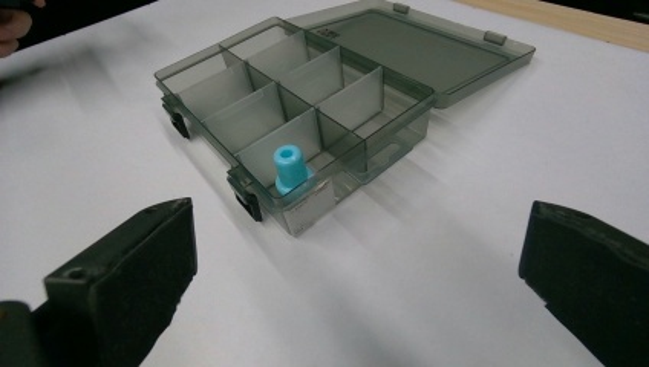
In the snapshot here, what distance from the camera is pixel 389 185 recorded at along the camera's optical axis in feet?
0.74

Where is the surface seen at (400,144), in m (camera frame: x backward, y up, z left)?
(-0.207, 0.024, -0.047)

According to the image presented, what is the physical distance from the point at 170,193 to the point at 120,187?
0.156 feet

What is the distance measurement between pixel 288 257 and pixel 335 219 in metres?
0.04

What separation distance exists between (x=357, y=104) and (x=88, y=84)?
12.93 inches

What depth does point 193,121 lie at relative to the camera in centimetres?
23.8

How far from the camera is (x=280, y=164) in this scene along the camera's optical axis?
19.8 centimetres

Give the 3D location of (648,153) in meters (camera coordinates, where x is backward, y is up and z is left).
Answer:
(-0.211, 0.019, -0.207)

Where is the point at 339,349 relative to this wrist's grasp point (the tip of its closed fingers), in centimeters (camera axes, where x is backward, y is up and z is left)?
(-4.9, -7.4, 0.1)

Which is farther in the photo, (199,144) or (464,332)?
(199,144)

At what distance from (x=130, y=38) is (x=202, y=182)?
0.33 meters

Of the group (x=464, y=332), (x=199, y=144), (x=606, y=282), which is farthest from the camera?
(x=199, y=144)

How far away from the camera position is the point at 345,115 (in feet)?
0.81

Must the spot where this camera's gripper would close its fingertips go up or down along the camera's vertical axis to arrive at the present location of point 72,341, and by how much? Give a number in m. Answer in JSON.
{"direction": "down", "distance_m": 0.020}

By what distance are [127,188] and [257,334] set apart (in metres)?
0.17

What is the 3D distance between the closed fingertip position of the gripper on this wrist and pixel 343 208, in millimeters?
106

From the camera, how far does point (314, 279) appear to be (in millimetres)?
188

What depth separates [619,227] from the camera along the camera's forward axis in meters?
0.18

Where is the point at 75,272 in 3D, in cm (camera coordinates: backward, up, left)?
(-5.7, -1.5, 4.3)

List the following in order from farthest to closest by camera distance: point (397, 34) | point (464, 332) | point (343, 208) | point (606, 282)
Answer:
point (397, 34), point (343, 208), point (464, 332), point (606, 282)

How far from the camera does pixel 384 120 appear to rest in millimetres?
266

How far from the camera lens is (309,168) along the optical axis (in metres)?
0.24

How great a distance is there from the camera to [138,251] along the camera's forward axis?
65 mm

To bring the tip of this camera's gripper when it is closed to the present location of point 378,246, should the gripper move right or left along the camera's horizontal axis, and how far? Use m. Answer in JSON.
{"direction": "right", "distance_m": 0.024}

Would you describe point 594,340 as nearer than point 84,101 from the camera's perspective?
Yes

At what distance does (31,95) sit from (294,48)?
0.32 metres
